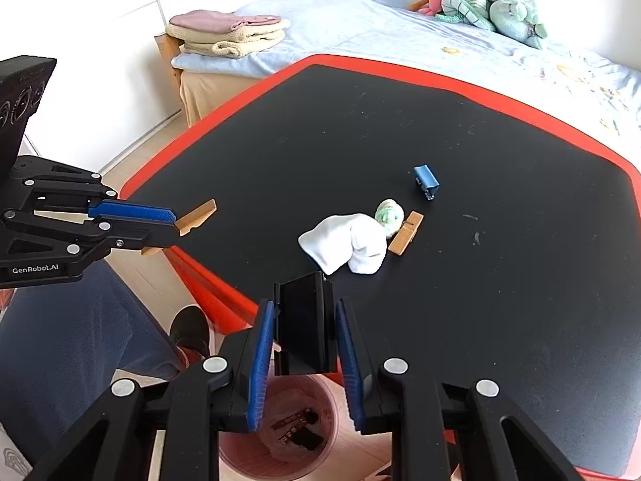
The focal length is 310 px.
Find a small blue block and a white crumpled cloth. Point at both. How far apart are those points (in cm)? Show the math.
Small blue block: pixel (426, 182), depth: about 27.9 cm
White crumpled cloth: pixel (349, 243), depth: about 23.0 cm
Offset across the image: about 10.3 cm
Depth offset = 27.9 - 23.0 = 4.9 cm
Straight-line distance = sqrt(offset across the image^2 + depth offset^2) = sqrt(10.3^2 + 4.9^2) = 11.4 cm
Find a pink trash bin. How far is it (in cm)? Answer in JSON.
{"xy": [274, 463], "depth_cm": 46.3}
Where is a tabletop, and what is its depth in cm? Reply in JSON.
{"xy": [550, 308], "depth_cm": 19.4}
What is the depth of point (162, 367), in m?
0.442
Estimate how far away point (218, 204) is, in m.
0.323
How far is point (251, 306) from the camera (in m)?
0.241
